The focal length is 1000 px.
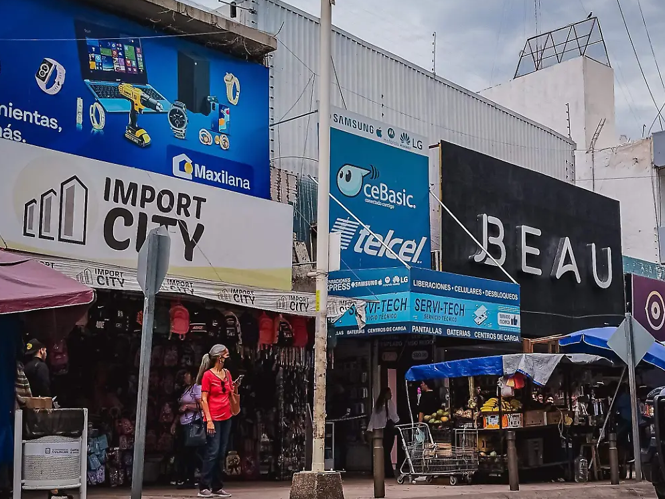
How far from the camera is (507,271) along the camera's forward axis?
975 inches

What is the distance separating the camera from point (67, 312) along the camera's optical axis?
10.9 metres

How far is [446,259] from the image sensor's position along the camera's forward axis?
22.8 metres

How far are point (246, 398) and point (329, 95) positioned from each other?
7245mm

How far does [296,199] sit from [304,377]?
373 cm

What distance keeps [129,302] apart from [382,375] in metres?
7.45

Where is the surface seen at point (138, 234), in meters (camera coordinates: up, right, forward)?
(0.24, -3.08, 16.32)

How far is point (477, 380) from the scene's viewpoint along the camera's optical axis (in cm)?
1837

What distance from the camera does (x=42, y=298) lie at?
10181mm

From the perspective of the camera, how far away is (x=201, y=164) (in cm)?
1828

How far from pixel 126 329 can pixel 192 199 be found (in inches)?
96.2

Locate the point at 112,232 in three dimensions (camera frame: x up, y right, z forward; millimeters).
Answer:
(269, -3401, 15949)

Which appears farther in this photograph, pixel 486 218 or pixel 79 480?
pixel 486 218

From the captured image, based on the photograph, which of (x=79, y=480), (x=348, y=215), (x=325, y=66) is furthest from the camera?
(x=348, y=215)

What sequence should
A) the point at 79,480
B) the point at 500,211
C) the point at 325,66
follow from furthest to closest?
the point at 500,211, the point at 325,66, the point at 79,480

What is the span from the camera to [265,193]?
19354 millimetres

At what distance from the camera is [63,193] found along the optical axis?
50.2ft

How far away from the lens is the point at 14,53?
625 inches

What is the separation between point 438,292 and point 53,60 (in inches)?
317

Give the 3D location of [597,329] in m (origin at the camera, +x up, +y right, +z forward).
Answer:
(-1.58, 5.20, 19.32)

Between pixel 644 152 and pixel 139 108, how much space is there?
71.3ft

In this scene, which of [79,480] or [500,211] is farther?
[500,211]
